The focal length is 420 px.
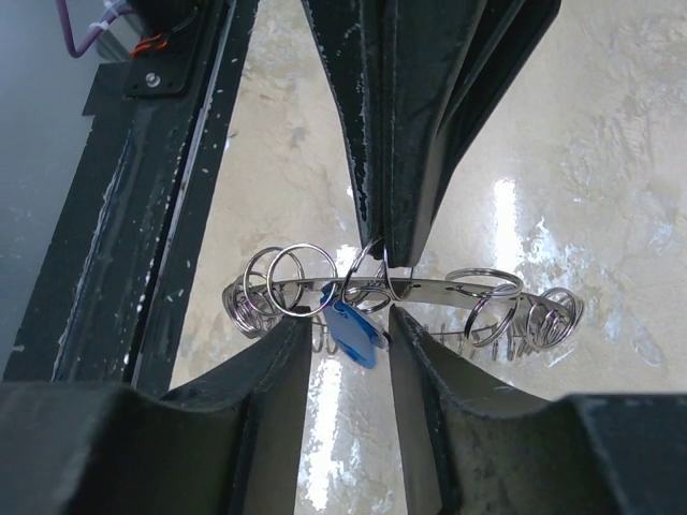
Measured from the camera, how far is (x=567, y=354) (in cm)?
27.1

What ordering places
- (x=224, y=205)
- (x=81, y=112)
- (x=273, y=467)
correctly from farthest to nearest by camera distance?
1. (x=81, y=112)
2. (x=224, y=205)
3. (x=273, y=467)

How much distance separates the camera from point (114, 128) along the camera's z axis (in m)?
0.413

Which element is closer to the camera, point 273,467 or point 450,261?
point 273,467

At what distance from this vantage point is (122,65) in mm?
440

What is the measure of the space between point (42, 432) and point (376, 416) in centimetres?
27.0

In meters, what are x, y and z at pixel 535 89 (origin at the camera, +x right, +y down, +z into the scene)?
(0.147, -0.140, 0.337)

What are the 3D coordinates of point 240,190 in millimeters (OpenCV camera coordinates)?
(-96, -64, 366)

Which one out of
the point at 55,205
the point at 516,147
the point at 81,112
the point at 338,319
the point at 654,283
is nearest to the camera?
the point at 338,319

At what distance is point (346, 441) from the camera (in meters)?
0.282

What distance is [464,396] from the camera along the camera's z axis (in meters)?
0.073

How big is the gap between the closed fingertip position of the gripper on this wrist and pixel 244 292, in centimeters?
3.8

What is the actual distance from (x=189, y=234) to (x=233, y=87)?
154 mm

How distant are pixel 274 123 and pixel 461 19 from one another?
0.339 metres

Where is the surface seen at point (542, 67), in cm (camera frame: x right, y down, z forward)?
(15.6, -16.1, 34.2)

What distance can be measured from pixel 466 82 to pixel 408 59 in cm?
2.2

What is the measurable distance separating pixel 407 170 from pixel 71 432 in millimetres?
72

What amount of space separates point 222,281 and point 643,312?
302mm

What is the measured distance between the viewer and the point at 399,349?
117 mm

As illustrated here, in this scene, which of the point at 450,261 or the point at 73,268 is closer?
the point at 450,261

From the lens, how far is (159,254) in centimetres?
36.3

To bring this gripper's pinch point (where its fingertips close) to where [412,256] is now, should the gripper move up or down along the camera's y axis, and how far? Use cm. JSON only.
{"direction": "up", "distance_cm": 2.0}

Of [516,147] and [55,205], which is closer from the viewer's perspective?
[516,147]

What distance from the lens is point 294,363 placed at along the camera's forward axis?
10.9 cm

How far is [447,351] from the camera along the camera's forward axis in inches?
3.94

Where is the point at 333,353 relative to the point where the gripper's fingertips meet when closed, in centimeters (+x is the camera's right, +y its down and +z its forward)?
(-1.2, 4.6, 15.3)

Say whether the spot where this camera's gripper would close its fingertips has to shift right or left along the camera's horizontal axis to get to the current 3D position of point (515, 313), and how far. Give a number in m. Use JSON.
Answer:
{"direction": "right", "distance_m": 0.054}
